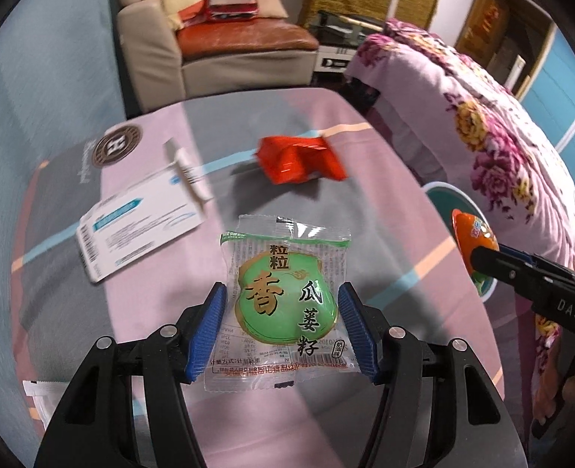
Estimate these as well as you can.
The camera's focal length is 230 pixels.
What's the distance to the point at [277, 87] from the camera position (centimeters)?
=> 99.6 centimeters
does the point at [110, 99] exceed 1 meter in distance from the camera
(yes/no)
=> no
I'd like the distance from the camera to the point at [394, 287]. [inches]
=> 7.9 inches
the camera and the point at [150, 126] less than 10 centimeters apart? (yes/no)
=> no
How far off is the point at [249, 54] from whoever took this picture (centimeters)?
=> 75.7 centimeters
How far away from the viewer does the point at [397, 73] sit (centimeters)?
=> 48.2 centimeters
